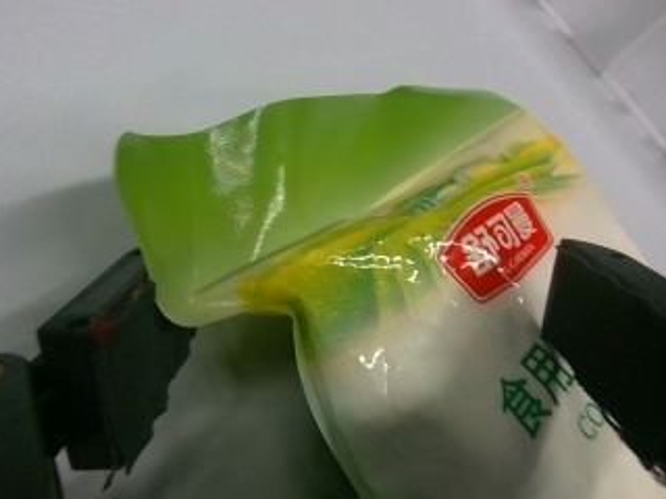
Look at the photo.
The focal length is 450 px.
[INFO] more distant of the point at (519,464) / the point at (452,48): The point at (452,48).
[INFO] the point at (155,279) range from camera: 7.4 centimeters.
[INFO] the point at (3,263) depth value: 9.4 centimeters.
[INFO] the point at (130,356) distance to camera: 6.7 centimeters.
